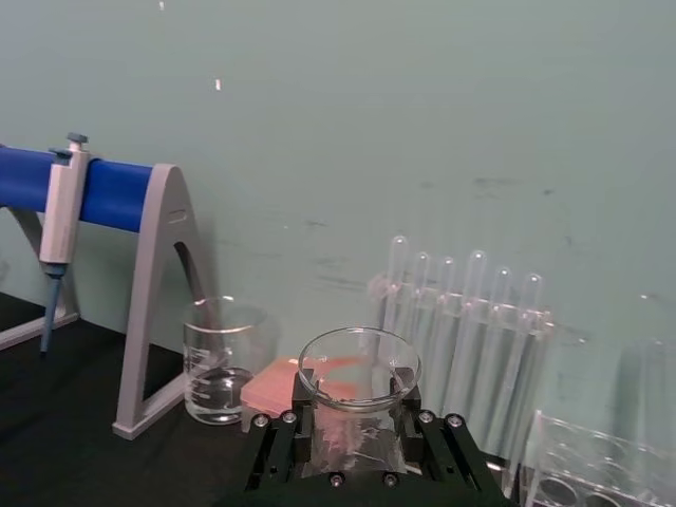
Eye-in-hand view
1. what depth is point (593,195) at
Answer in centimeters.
34.8 centimeters
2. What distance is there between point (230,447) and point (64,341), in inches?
13.1 inches
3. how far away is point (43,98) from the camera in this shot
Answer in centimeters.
57.6 centimeters
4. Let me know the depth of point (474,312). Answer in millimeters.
401 millimeters
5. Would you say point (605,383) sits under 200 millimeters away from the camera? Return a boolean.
false
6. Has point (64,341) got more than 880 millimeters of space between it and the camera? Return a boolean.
false
